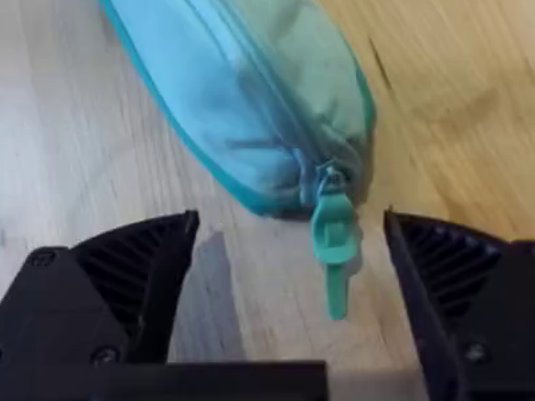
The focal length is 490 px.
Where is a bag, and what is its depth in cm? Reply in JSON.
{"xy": [238, 50], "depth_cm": 15.3}
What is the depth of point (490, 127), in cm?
23.0
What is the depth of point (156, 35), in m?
0.197
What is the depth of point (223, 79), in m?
0.164
